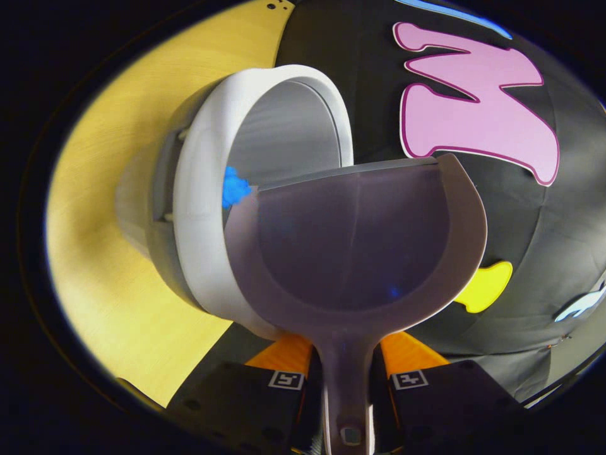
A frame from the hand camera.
Estimate the camera's range to point (279, 242). 17.4cm
is the camera less than 20cm away from point (428, 126)
Write 1 for yes and 0 for no. 0
I'd like the distance from the camera to point (450, 195). 13.2cm
Please identify which of point (442, 262) and point (346, 352) is nearest the camera. point (346, 352)
So how far away from us is point (496, 258) in this picture? 30.5cm
How far from the camera would you say point (376, 309) is? 12.6cm
Judging from the image, how far is point (376, 309) from point (279, 242)? 10.0cm
I want to know how far point (346, 352) is from point (450, 195). 15.4cm
